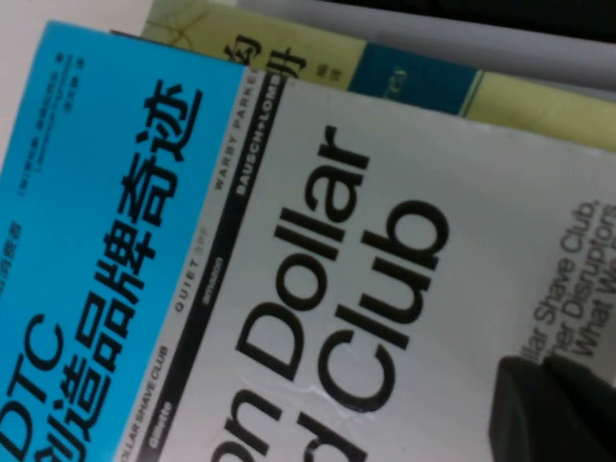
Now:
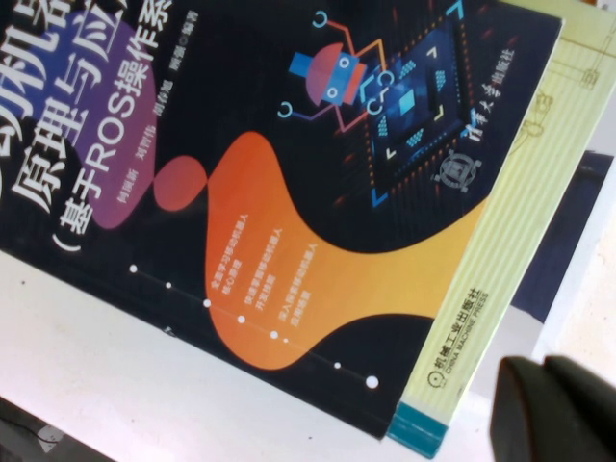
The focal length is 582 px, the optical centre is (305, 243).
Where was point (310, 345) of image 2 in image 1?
out of view
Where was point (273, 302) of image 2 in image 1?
out of view
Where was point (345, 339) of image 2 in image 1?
out of view
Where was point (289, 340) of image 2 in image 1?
out of view
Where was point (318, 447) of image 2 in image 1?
out of view
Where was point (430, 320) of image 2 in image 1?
out of view
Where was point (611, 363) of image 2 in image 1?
out of view
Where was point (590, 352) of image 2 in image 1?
out of view
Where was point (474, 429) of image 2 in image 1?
out of view
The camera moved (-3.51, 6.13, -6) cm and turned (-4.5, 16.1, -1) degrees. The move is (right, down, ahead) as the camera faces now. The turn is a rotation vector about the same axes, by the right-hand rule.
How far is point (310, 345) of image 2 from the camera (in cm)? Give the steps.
Same point in image 1: out of view, so can't triangulate
Depth by eye ≈ 23.5 cm
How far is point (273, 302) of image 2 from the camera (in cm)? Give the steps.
Same point in image 1: out of view, so can't triangulate
Depth by eye ≈ 23.9 cm
